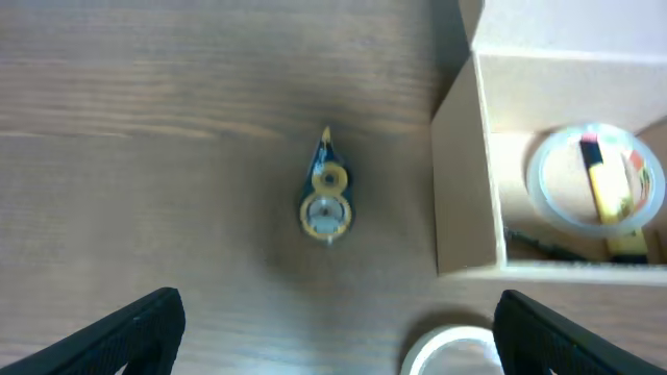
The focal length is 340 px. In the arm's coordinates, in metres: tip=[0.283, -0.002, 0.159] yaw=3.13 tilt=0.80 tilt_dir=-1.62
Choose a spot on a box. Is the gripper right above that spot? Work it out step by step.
Box: at (559, 71)
Where the gripper would land: (325, 307)
Error right in the image ≈ 0.154 m
Error up in the image ≈ 0.153 m
Image right, in the arm's axes = (cos(yaw), sin(yaw)) = (cos(3.13), sin(3.13)) = (-1.000, 0.012)
Image up, in the arm's axes = (-sin(yaw), cos(yaw)) = (-0.012, -1.000)
Move = error right × image right + error up × image up = 0.154 × (-1.000, 0.012) + 0.153 × (-0.012, -1.000) = (-0.156, -0.151) m
Goal = tip + move = (0.283, -0.002) + (-0.156, -0.151) = (0.127, -0.153) m
Distance to move = √((-0.156)² + (-0.151)²) = 0.217 m
Lined up (within 0.02 m)? 0.217 ≥ 0.02, so no
